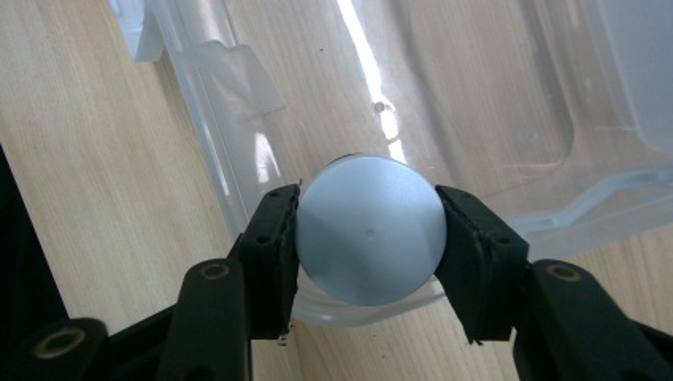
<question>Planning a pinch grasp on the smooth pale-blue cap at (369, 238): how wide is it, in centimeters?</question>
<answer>I'd say 3.8 cm.</answer>
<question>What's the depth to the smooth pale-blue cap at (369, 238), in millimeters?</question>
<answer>Depth: 88 mm.</answer>
